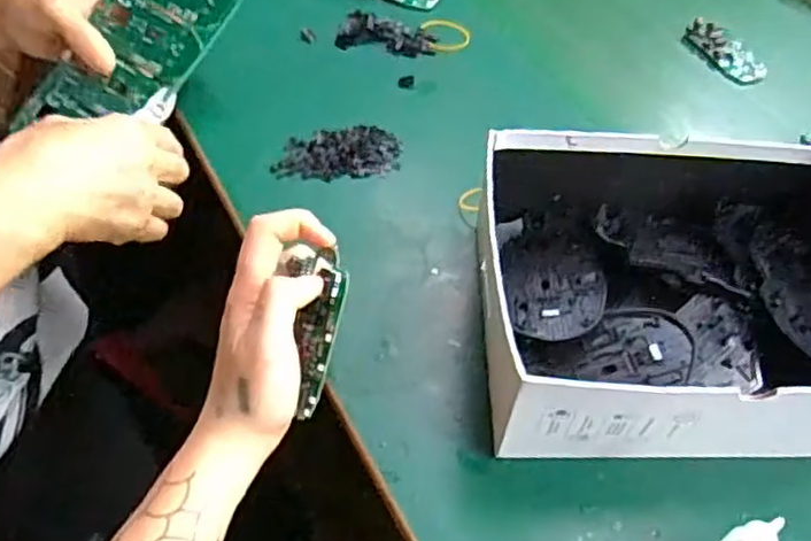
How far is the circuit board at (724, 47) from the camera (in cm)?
73.2
